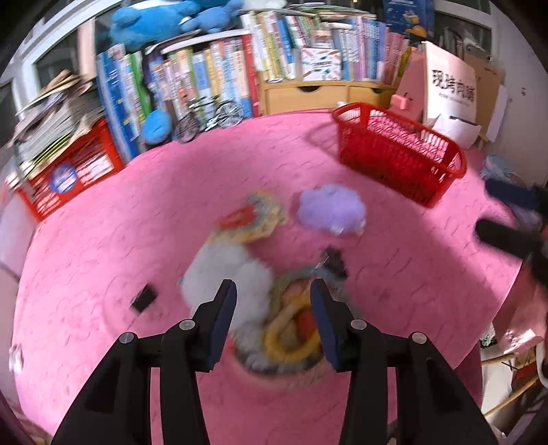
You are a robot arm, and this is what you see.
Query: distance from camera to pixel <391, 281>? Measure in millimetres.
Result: ~191 mm
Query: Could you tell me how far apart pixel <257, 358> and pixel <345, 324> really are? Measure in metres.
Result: ~0.092 m
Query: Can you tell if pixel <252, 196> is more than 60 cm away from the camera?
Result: no
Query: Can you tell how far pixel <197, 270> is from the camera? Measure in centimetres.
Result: ~16.9 cm
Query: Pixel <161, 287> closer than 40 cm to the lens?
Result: yes
